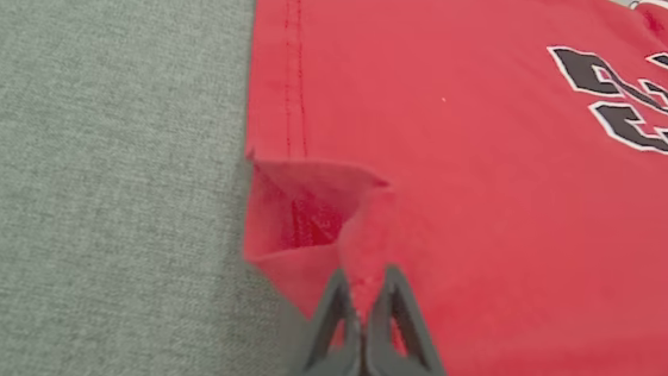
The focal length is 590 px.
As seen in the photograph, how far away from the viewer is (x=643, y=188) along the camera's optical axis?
0.20 m

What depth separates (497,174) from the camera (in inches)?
7.15

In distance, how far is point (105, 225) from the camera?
0.466 ft

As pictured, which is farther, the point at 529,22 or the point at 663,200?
the point at 529,22

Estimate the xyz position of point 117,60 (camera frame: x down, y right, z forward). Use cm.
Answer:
(-3.9, -6.6, 18.1)

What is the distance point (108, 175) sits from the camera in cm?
15.2

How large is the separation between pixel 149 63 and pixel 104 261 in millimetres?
73

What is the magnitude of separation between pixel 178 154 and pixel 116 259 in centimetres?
3.7

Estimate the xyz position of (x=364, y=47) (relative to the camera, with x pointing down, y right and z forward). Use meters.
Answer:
(-0.052, 0.011, 0.216)

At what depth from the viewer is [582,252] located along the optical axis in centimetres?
16.4

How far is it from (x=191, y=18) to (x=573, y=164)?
14.0cm

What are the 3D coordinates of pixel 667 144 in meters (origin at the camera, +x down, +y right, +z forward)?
(-0.017, 0.131, 0.225)

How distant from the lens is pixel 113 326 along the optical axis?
0.13 m

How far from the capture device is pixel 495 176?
180mm

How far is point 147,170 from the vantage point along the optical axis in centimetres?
15.6

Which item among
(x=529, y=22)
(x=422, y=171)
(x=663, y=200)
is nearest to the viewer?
(x=422, y=171)

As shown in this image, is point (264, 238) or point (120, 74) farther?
point (120, 74)

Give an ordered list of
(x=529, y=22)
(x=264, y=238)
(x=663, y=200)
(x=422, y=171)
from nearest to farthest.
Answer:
(x=264, y=238)
(x=422, y=171)
(x=663, y=200)
(x=529, y=22)

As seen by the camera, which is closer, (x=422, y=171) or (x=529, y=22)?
(x=422, y=171)

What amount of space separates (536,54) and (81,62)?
0.18 metres

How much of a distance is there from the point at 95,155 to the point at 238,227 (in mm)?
42

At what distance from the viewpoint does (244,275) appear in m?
0.14

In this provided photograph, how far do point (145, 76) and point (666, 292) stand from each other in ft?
0.54
